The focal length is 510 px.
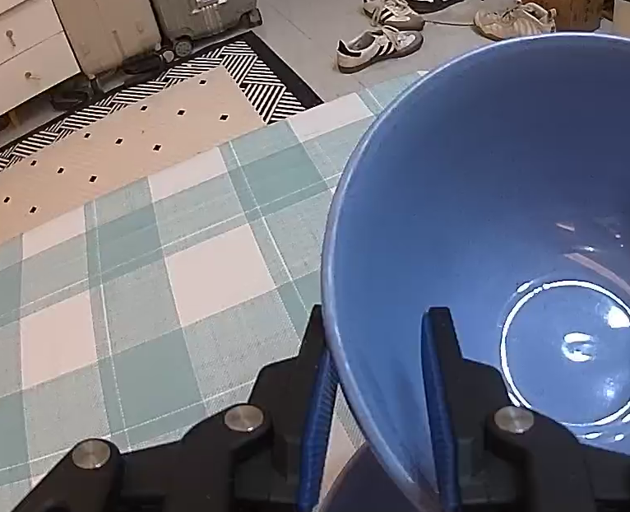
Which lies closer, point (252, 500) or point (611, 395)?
point (252, 500)

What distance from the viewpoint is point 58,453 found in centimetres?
30.6

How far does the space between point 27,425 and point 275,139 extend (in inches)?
13.23

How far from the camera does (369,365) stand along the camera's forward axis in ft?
0.356

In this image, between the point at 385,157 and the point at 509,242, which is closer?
the point at 385,157

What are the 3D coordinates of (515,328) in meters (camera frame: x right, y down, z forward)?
(0.068, 0.026, 0.164)

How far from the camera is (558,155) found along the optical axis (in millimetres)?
155

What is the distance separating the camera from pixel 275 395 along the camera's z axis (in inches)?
3.54

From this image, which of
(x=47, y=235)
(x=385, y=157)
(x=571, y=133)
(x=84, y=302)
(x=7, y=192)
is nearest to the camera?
(x=385, y=157)

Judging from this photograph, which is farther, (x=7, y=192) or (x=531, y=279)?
(x=7, y=192)

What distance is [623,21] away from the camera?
0.933 metres

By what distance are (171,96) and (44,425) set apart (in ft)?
4.062

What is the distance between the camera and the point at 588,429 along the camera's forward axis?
147mm

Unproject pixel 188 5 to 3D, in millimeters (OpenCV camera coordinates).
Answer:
(-425, -775, 1430)

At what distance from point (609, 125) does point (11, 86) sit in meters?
1.703

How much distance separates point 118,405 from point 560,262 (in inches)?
11.59

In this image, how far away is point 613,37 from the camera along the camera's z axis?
0.431 ft

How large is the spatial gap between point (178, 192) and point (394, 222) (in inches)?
13.78

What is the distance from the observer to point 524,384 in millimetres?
158

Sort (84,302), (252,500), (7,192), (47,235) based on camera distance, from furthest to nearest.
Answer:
1. (7,192)
2. (47,235)
3. (84,302)
4. (252,500)

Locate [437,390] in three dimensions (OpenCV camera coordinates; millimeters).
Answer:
(22, 25, 89)

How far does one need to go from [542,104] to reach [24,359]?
405 millimetres

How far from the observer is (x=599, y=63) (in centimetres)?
13.7
